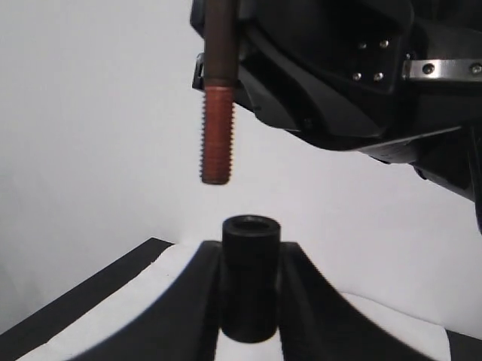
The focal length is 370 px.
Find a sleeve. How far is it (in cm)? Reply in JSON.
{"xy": [249, 300], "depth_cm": 10.1}
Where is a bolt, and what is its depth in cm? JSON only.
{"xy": [215, 135], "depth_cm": 9.3}
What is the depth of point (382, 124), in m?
0.132
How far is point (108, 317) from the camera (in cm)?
63.4
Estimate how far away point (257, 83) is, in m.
0.126
